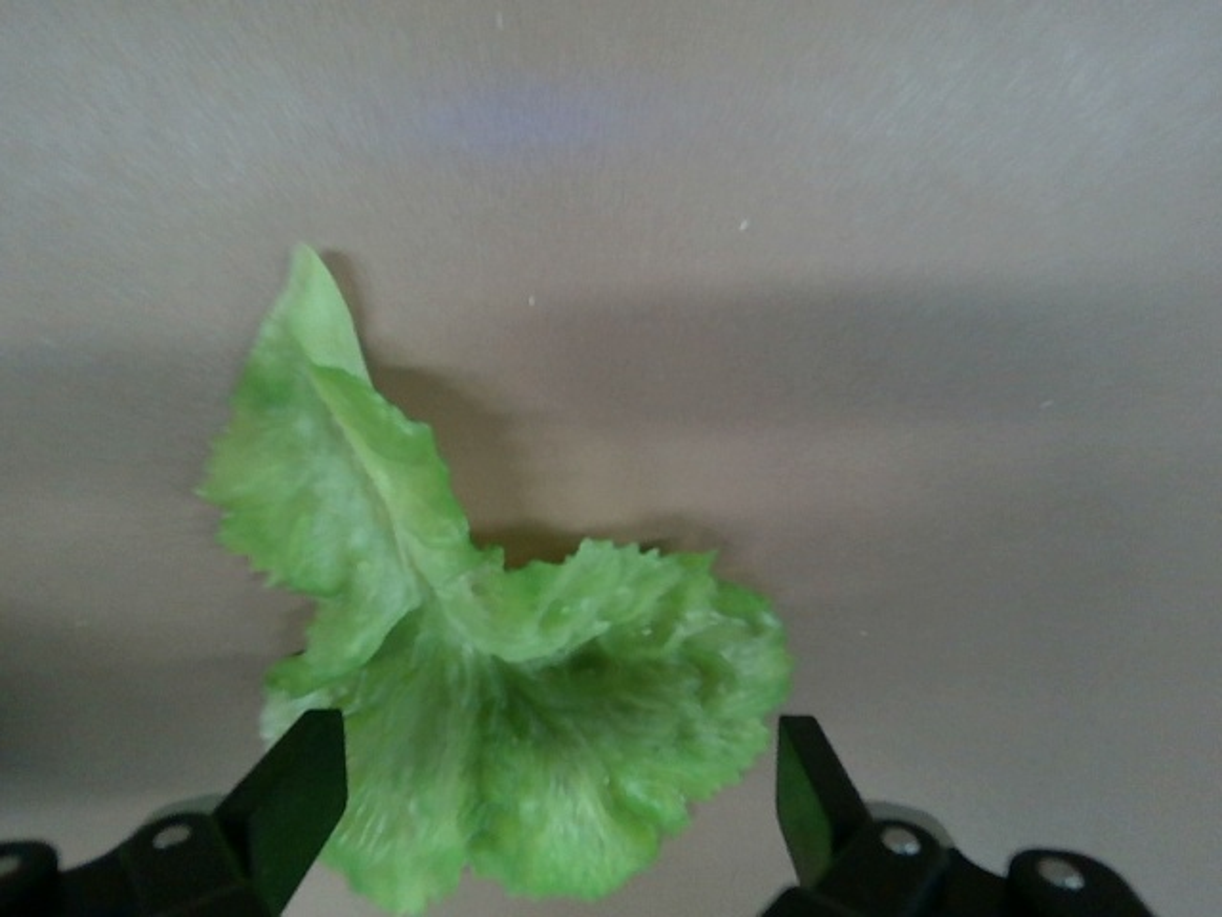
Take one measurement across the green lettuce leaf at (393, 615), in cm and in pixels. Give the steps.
Physical size ~ 14.8 cm
Edge pixels: (206, 472), (675, 831)
Size in pixels = sqrt((675 - 206)**2 + (831 - 472)**2) = 591 px
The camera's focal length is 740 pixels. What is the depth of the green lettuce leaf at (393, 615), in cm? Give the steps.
Depth = focal length * physical size / size in pixels = 740 * 14.8 / 591 = 18.5 cm
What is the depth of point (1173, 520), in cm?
18.5
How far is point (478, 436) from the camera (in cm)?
16.7
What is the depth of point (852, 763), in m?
0.20
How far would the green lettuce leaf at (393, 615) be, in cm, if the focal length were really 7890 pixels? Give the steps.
Depth = focal length * physical size / size in pixels = 7890 * 14.8 / 591 = 197.6 cm
